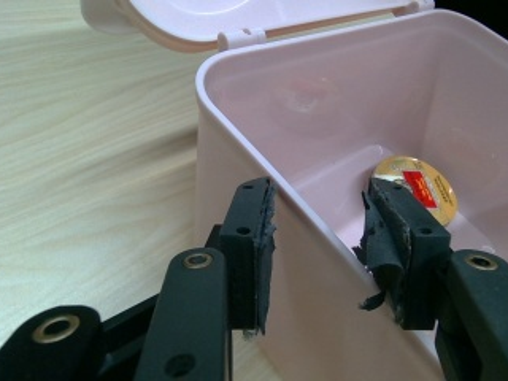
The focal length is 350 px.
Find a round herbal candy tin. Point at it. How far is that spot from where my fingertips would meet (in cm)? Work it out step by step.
Where the fingertips would meet: pixel (319, 213), depth ≈ 11.4 cm
Round herbal candy tin: pixel (410, 172), depth ≈ 27.7 cm
Ahead = object depth - fingertip depth = 27.7 - 11.4 = 16.3 cm
Right of the fingertips ≈ 8.7 cm
Down from the fingertips ≈ -2.2 cm
Straight-line distance = √(ahead² + right² + down²) = √(16.3² + 8.7² + (-2.2)²) = 18.6 cm
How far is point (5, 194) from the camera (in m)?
0.210
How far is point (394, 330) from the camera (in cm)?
8.0
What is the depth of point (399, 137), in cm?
30.5
